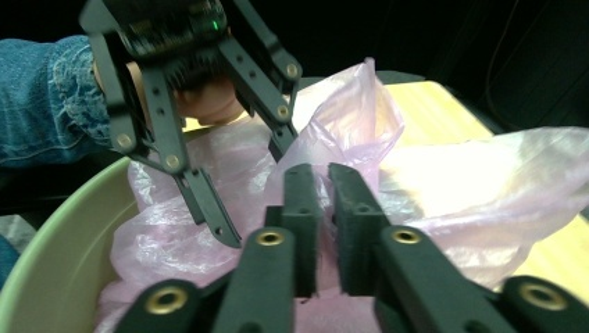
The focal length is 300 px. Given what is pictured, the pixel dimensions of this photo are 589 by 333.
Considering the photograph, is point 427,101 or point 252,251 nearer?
point 252,251

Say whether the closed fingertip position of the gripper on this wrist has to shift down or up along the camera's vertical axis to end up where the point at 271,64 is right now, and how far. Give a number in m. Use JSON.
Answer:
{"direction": "up", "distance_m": 0.059}

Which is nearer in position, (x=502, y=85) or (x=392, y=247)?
(x=392, y=247)

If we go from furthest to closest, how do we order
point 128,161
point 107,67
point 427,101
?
point 427,101 > point 128,161 > point 107,67

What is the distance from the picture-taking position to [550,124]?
1445mm

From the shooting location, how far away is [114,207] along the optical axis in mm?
192

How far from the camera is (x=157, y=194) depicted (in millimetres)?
187

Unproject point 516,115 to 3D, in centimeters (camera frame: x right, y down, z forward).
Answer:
(110.5, -25.1, 149.0)

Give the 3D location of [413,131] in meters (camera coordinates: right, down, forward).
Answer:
(0.220, -0.065, 0.556)

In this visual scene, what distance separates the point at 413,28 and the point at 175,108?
1.544m

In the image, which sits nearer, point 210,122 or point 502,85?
point 210,122

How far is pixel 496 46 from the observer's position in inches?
53.83

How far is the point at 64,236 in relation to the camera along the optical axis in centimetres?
16.4

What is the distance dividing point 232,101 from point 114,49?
80 millimetres

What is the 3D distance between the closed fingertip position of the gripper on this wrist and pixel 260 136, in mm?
99

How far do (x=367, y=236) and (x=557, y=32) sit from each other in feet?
5.416

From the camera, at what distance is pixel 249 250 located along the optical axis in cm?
6.7

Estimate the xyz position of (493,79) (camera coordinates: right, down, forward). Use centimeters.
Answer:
(97.0, -42.0, 145.4)

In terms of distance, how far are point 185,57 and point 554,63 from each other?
1.672 m

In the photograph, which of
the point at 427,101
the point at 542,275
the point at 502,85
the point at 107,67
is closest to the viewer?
the point at 107,67

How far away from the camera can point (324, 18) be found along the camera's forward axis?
50.96 inches

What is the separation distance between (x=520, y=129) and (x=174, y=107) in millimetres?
1831

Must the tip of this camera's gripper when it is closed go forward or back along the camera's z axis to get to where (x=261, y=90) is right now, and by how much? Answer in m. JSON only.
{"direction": "forward", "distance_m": 0.028}

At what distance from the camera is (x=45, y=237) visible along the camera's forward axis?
0.502 ft

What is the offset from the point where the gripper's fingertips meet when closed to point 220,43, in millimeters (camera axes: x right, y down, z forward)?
(-44, -65, 30)

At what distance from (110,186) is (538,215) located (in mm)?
233

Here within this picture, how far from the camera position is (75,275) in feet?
0.567
